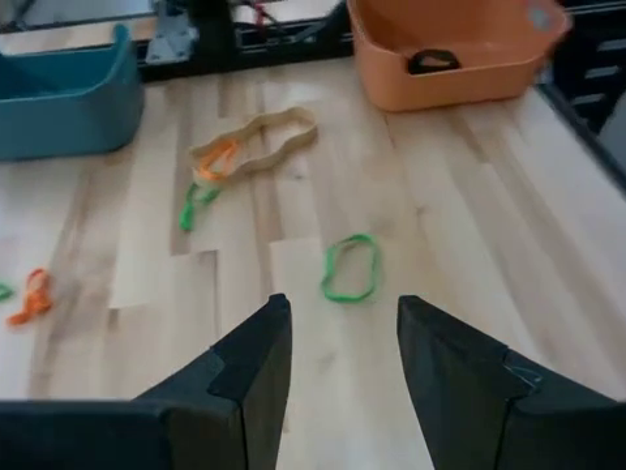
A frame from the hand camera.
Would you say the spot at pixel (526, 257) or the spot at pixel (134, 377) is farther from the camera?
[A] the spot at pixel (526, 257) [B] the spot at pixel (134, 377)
A
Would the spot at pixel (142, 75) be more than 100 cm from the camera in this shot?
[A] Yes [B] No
B
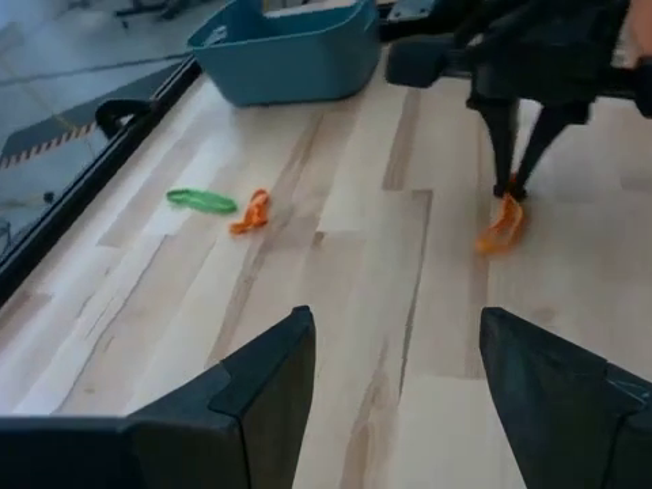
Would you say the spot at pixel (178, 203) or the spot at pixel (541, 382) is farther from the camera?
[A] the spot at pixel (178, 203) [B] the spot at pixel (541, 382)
A
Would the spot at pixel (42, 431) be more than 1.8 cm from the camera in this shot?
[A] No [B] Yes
B
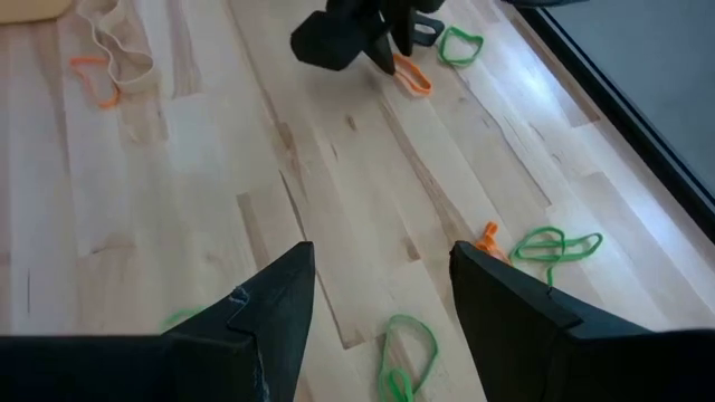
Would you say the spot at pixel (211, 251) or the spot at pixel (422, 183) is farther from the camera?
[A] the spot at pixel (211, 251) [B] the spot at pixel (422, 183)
B
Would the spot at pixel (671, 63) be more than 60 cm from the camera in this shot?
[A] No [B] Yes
B
